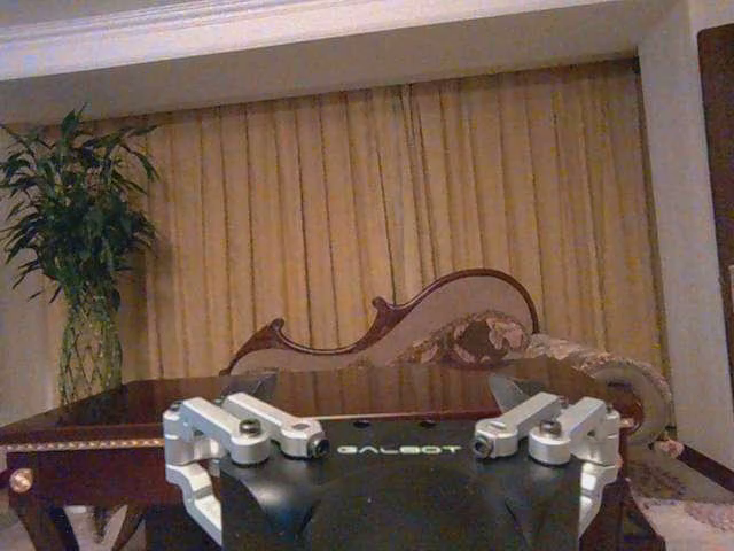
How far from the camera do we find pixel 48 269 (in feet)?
7.925

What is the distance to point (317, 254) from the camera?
2.982 meters

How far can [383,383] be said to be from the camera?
102.8 centimetres

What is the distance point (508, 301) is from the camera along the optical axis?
90.90 inches

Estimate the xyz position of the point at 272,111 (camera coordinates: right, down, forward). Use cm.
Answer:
(-60.6, -112.9, 302.9)

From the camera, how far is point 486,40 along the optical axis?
234.4 centimetres

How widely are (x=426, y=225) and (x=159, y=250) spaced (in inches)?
71.82

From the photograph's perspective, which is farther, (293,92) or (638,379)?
(293,92)

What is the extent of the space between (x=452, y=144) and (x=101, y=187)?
2.153 metres

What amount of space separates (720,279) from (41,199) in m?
3.293

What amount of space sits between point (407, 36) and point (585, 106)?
1.360 metres

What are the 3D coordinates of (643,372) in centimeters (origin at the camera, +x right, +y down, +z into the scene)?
(90.3, 30.1, 142.2)

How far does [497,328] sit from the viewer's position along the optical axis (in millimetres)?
2072

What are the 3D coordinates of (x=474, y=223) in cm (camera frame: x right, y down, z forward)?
(72.7, -35.7, 290.0)

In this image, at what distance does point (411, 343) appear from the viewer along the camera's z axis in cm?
230.4

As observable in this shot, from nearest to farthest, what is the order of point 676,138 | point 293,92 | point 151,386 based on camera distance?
1. point 151,386
2. point 676,138
3. point 293,92

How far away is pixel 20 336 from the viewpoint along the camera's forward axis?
294.5 cm

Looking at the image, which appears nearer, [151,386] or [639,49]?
[151,386]

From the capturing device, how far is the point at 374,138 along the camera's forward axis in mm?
2958

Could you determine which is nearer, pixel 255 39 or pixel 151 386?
pixel 151 386

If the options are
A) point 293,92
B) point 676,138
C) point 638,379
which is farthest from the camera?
point 293,92

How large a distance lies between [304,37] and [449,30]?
715mm

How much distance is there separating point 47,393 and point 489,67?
3.645 metres
